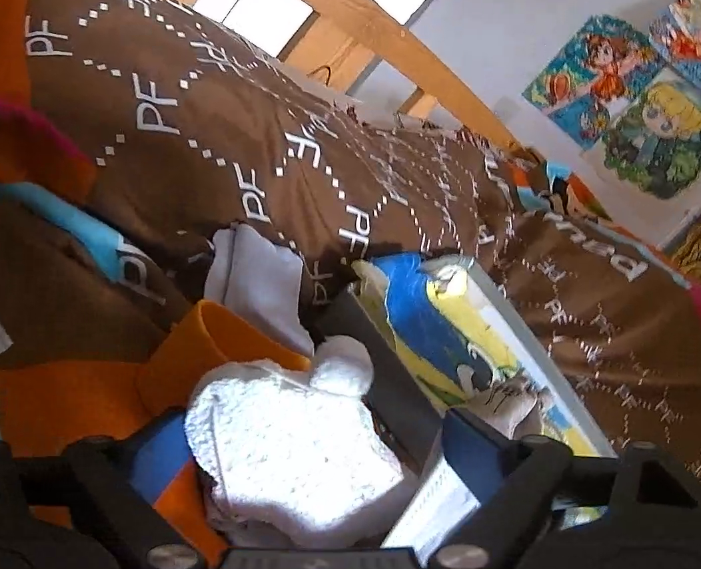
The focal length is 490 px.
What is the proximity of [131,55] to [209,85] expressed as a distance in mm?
48

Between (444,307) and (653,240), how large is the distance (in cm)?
86.9

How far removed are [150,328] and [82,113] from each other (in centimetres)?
11.3

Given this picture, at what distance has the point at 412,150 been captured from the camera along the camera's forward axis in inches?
22.67

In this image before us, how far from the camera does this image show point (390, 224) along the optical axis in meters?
0.369

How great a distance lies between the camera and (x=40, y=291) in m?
0.152

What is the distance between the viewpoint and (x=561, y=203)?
0.958 metres

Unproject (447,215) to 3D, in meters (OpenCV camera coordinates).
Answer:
(0.097, -0.069, 0.485)

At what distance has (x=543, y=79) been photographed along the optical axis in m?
1.199

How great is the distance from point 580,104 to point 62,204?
1285 mm

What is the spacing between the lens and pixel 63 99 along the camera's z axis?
194 millimetres

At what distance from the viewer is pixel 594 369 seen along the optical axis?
20.70 inches

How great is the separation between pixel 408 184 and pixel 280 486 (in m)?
0.365

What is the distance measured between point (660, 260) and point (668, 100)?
57.9 centimetres

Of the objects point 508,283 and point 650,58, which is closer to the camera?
point 508,283

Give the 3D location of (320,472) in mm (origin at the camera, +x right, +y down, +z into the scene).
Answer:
(-8, 51, 128)

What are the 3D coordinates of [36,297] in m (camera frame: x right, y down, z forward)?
(-0.111, 0.004, 0.151)

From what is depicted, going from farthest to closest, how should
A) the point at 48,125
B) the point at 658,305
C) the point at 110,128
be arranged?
1. the point at 658,305
2. the point at 110,128
3. the point at 48,125

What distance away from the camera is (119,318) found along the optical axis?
0.172m

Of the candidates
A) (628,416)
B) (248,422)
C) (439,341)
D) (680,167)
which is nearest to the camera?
(248,422)

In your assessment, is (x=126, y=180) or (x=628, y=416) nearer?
(x=126, y=180)

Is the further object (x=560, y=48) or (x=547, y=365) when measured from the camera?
(x=560, y=48)

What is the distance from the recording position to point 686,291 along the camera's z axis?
2.174 feet
